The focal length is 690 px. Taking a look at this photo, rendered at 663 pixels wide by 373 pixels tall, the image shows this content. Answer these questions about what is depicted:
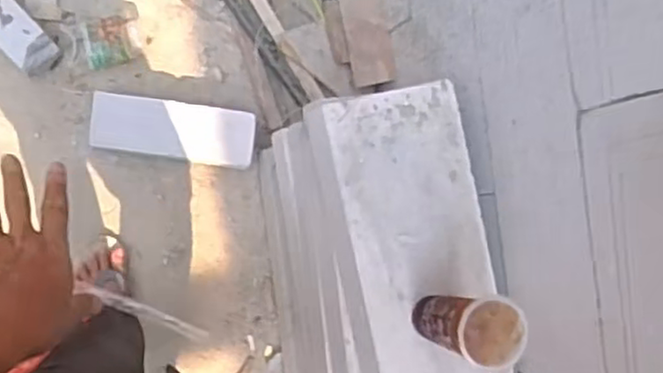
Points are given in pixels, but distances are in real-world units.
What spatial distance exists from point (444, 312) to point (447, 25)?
0.506 metres

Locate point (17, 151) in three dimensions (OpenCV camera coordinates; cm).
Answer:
(-58.6, -6.7, 122.7)

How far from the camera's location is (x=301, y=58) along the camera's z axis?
4.463ft

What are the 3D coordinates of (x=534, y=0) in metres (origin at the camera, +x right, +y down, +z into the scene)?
(0.255, -0.235, 0.930)

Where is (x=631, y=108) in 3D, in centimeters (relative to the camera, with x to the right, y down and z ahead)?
(31.5, -8.1, 78.0)

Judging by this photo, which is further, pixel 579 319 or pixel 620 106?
pixel 579 319

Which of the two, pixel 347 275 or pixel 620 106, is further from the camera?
pixel 347 275

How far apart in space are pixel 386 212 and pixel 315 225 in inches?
6.33

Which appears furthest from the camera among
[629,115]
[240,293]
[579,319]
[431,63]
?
[240,293]

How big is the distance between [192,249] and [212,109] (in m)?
0.277

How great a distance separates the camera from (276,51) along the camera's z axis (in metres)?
1.363

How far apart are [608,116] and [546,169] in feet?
0.426

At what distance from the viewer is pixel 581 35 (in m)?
0.850

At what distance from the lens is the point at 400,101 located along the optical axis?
3.196 ft

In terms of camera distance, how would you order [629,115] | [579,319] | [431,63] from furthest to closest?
[431,63] → [579,319] → [629,115]

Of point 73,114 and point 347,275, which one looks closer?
point 347,275

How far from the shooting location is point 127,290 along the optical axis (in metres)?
1.243

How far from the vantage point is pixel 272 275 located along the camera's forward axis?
4.470ft

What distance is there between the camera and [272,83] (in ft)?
4.465

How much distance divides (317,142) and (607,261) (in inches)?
15.59

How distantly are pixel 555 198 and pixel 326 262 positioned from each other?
331mm

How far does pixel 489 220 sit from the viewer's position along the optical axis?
1058 millimetres

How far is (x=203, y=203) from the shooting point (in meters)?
1.329
